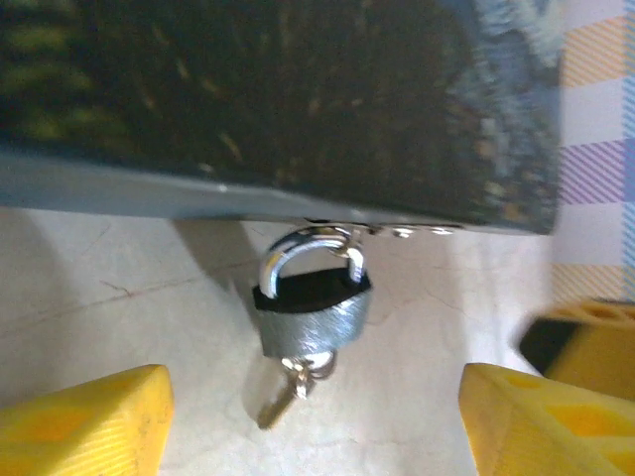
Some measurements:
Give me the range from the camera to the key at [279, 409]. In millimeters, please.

approximately 134 mm

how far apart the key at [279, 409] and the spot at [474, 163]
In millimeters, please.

approximately 107 mm

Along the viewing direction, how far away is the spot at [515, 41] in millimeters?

approximately 81 mm

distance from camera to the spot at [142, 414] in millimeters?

approximately 79 mm

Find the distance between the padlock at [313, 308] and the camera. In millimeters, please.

approximately 100 mm

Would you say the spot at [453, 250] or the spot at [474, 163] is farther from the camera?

the spot at [453, 250]

